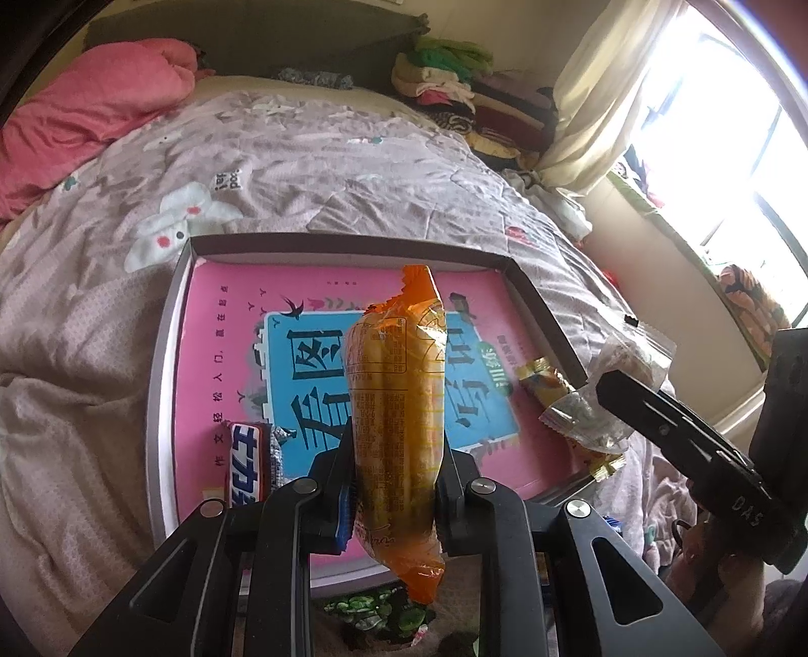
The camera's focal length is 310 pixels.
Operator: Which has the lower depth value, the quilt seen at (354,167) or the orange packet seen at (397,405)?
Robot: It's the orange packet.
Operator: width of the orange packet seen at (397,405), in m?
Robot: Approximately 0.026 metres.
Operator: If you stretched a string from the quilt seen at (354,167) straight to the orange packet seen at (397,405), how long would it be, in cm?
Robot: About 45.1 centimetres.
